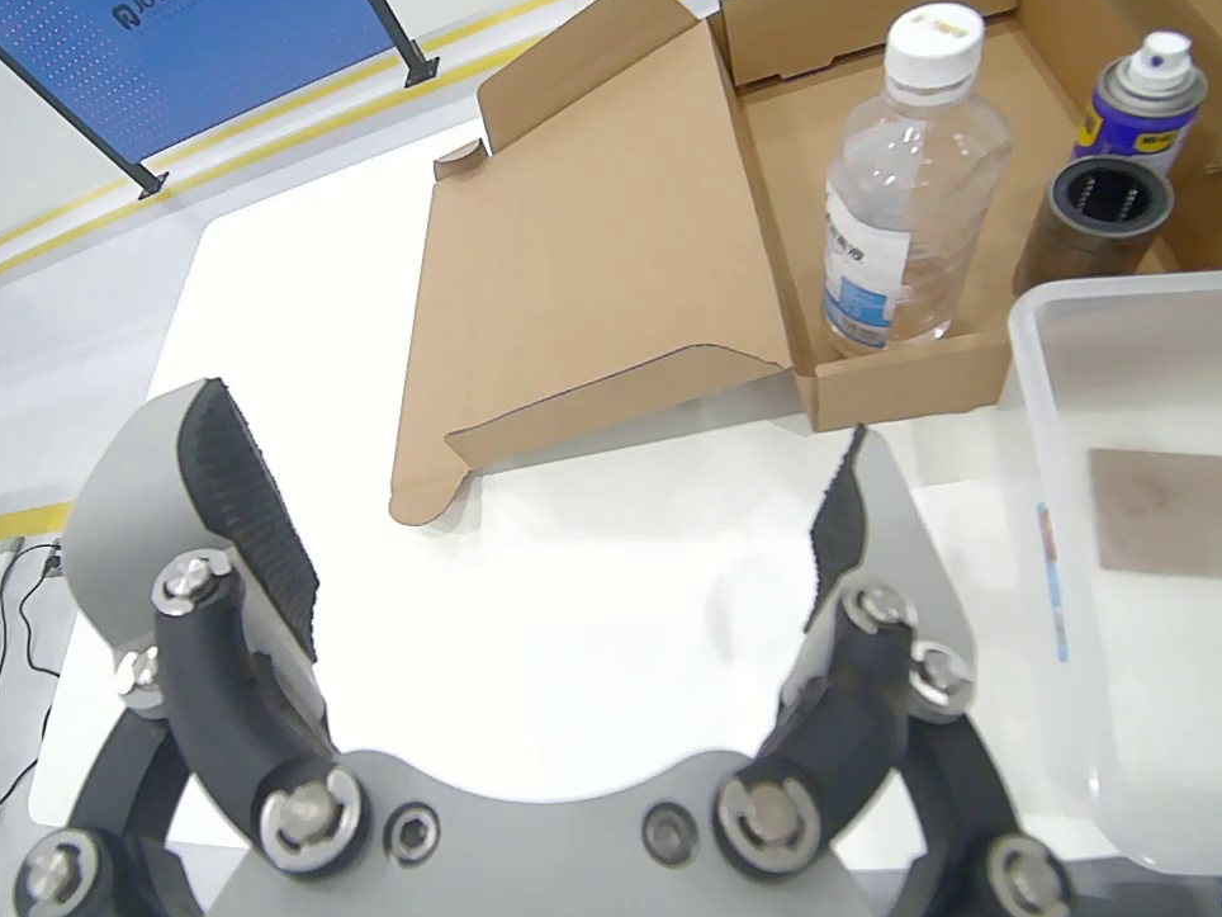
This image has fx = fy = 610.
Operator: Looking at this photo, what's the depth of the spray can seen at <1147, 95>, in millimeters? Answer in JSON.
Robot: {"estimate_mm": 250}
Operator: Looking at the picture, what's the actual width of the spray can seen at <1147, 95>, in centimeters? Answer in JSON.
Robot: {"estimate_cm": 4.4}
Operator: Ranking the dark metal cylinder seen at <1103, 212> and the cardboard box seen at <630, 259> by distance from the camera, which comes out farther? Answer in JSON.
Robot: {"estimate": "cardboard box"}
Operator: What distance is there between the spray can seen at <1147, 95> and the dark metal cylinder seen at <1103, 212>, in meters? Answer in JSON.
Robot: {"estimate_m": 0.052}
